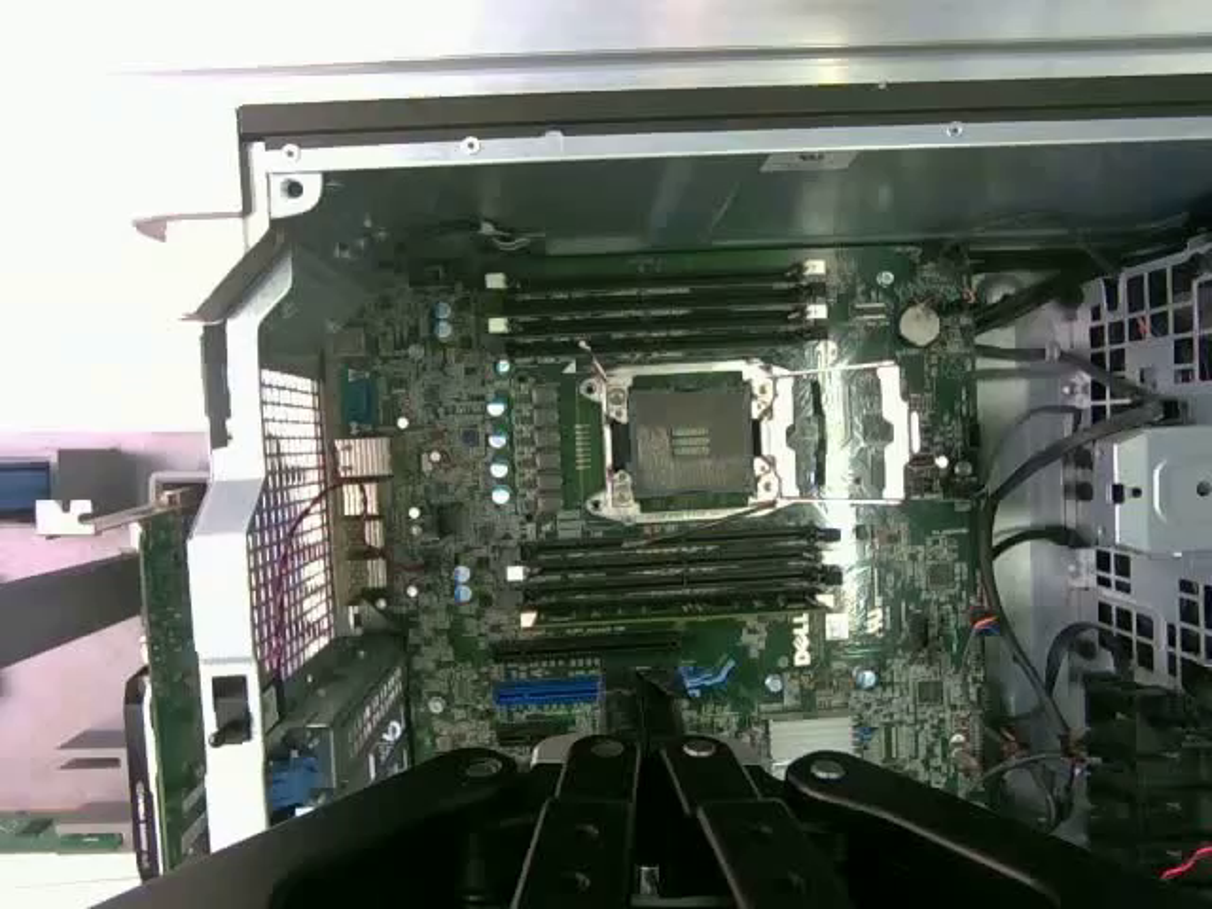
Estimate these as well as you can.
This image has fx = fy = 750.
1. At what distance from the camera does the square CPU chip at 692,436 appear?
Roughly 36 cm.
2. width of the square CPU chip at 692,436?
Roughly 6 cm.
